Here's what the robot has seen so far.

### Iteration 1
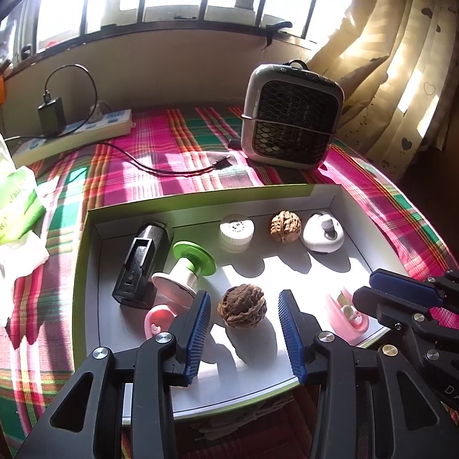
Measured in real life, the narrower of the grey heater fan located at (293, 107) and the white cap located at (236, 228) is the white cap.
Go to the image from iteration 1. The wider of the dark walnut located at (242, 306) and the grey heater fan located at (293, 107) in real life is the grey heater fan.

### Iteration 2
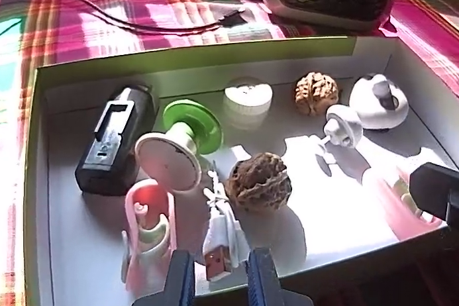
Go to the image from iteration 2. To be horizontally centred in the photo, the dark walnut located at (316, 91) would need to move left.
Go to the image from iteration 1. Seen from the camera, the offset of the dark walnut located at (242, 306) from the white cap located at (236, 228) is 0.2 in to the right, 1.9 in down and 1.8 in back.
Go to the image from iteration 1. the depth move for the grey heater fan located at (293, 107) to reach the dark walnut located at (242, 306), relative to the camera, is closer
